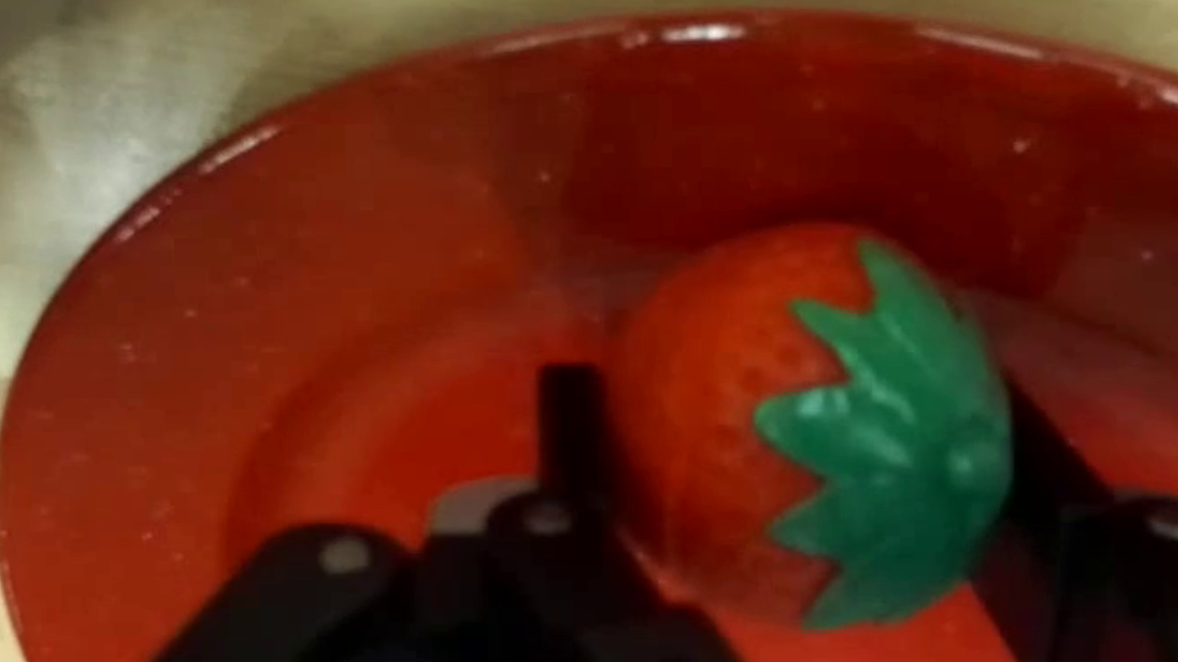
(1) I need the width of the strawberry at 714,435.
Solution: 1.6 inches
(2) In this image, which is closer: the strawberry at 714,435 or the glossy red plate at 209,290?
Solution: The strawberry
